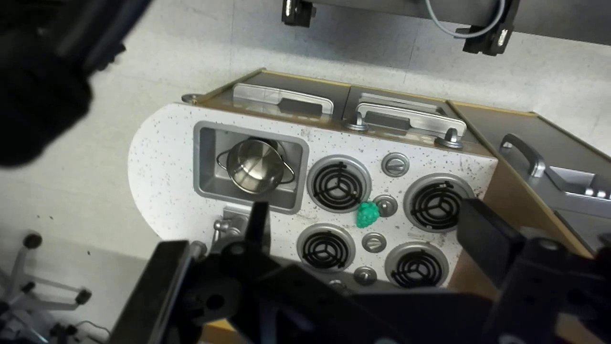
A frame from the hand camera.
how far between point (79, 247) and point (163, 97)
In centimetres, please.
The distance is about 96.5 centimetres.
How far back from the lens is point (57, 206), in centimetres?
166.0 centimetres.
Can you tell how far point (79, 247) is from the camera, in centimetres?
It's roughly 174.8 centimetres from the lens.
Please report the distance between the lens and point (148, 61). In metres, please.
Roughly 1.311 metres from the viewpoint.
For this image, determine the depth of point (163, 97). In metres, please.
Approximately 1.355 metres.
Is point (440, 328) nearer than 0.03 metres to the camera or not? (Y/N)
N
